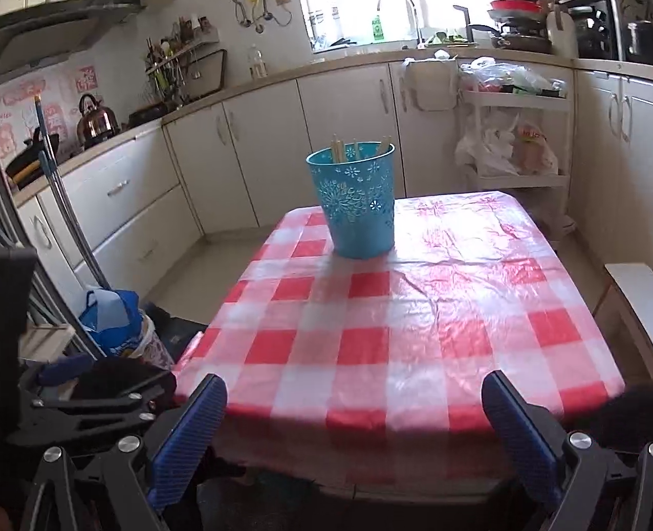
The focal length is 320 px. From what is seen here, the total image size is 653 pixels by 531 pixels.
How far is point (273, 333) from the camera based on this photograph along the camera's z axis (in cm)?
38.5

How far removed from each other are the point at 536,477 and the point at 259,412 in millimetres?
274

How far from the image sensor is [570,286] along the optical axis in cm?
32.3

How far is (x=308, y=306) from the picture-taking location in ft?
1.370

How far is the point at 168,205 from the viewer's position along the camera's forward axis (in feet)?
4.768

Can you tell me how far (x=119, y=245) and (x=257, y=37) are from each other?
1.365 meters

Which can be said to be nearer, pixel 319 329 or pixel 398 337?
pixel 398 337

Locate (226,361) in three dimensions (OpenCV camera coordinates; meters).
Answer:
(-0.121, 0.113, 0.353)

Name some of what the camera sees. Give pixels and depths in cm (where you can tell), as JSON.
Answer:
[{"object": "kettle", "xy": [94, 115]}, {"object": "checked desk", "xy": [404, 335], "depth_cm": 33.7}, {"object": "bucket", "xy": [357, 202], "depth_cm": 43.3}]

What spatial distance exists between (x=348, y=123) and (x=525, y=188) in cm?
73.8

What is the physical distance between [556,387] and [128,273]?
1468mm

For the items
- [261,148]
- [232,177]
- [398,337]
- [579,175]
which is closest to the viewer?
[398,337]

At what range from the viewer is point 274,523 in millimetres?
498

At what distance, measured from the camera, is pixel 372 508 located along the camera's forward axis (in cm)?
49.6

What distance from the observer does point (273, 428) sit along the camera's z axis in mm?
280

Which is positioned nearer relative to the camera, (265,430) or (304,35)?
(265,430)

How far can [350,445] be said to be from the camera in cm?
26.0

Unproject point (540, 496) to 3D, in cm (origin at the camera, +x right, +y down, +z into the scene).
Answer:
(5.6, 6.1, 5.2)
